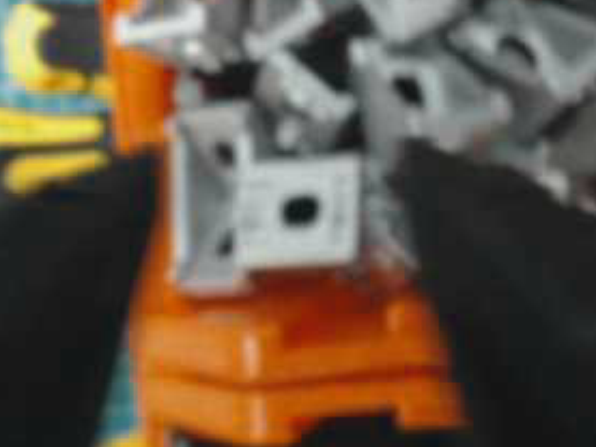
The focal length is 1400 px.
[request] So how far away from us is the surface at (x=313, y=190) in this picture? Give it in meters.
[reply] around 0.271 m
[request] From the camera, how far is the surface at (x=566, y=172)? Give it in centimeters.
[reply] around 26.9 cm
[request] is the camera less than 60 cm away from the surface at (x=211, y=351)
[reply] yes
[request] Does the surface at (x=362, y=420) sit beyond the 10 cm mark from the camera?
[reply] yes
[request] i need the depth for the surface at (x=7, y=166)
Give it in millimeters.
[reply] around 355 mm
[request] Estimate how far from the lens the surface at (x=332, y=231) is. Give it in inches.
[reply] around 10.5 in
